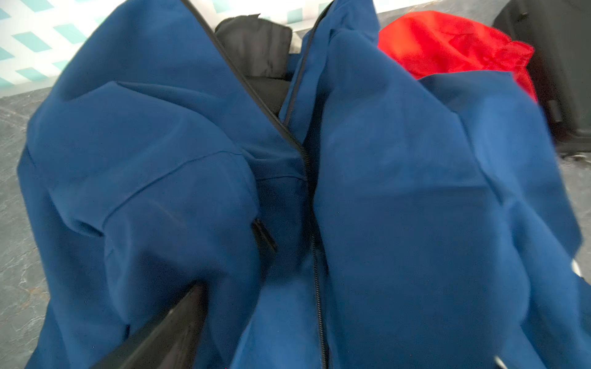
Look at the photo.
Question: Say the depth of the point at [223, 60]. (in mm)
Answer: 218

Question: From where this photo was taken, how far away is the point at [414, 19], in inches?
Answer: 12.6

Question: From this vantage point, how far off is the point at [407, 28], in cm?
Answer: 32.1

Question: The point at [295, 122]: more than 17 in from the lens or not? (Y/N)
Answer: N.

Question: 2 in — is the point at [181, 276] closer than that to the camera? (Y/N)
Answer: N.

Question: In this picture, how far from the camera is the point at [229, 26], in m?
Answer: 0.254

